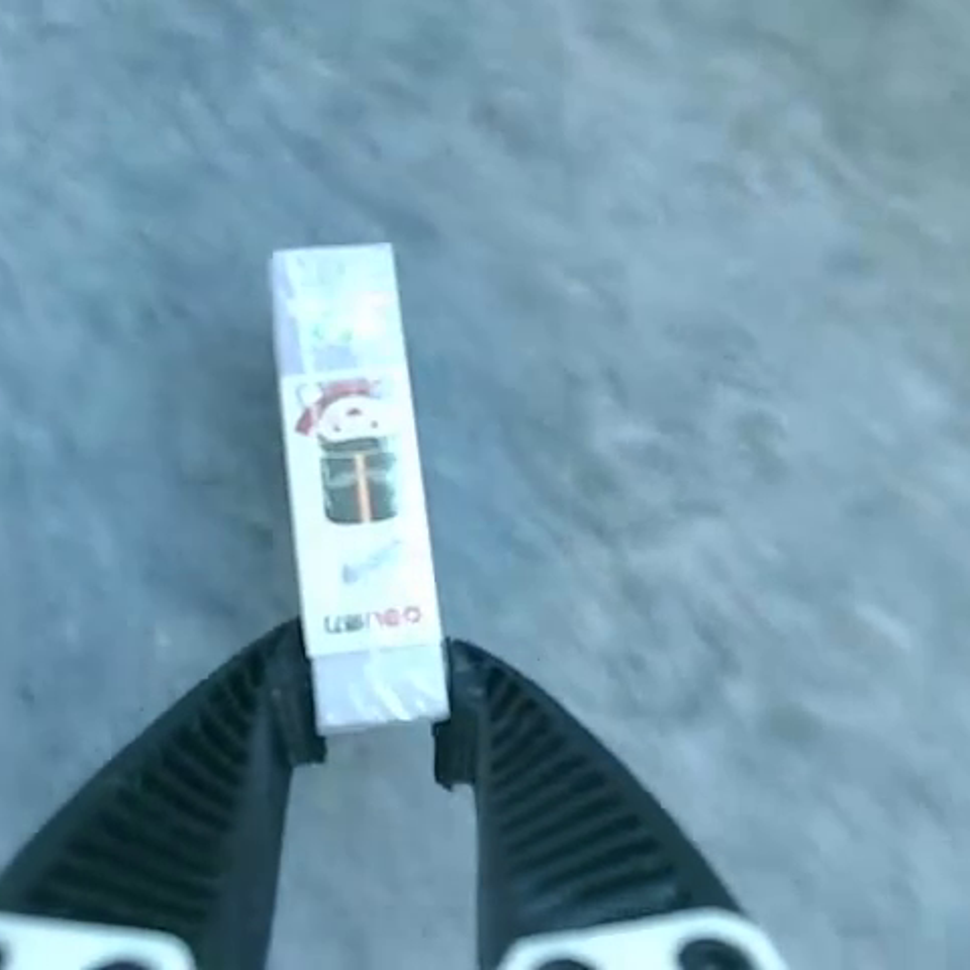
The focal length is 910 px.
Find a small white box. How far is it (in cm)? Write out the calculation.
Location: (368, 591)
Opposite edges: (324, 250), (384, 723)
Apparent size = √((384 - 324)² + (723 - 250)²) = 477 px
Actual size ≈ 6.0 cm
Distance = focal length × actual size / apparent size = 910 × 6.0 / 477 = 11.4 cm
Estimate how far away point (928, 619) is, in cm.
14.0
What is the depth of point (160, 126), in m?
0.143
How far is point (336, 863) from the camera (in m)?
0.141
